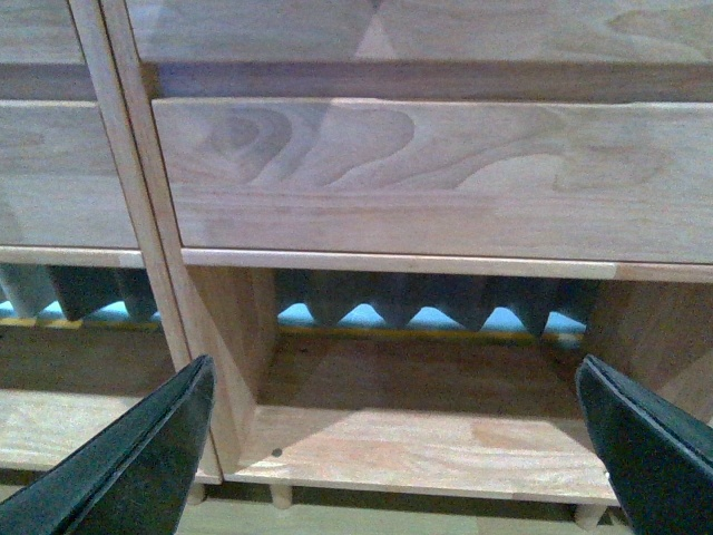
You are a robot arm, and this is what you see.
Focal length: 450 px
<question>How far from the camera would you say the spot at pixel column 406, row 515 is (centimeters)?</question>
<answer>about 68.3 cm</answer>
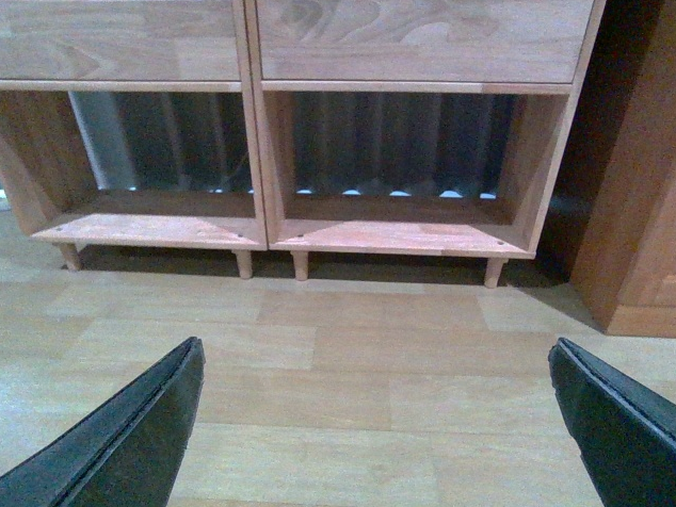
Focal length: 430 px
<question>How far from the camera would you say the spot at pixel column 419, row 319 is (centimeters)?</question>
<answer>about 94.9 cm</answer>
